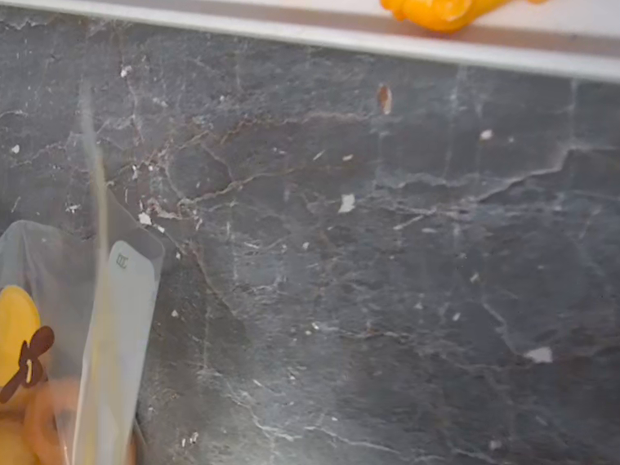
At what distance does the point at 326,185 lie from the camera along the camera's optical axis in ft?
0.536

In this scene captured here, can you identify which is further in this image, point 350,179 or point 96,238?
point 96,238

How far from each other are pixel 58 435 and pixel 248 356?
6.3 centimetres

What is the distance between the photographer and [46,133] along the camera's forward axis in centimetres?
20.0

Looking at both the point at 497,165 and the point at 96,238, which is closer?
the point at 497,165

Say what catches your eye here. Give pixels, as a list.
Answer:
- ziploc bag (106, 388)

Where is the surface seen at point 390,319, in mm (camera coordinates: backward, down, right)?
(-154, 21, 19)

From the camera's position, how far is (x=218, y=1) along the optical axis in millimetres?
178

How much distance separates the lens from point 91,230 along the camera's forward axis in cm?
18.9

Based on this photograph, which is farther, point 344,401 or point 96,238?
point 96,238

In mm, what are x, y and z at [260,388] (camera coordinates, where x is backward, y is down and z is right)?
(-163, 42, -14)

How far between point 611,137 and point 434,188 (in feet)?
0.107

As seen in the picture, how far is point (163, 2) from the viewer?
0.608 feet

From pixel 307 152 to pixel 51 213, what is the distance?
0.099m

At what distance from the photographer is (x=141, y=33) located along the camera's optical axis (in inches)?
7.46

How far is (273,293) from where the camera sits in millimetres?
165

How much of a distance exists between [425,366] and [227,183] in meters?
0.072

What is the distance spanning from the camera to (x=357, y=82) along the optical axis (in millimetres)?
164
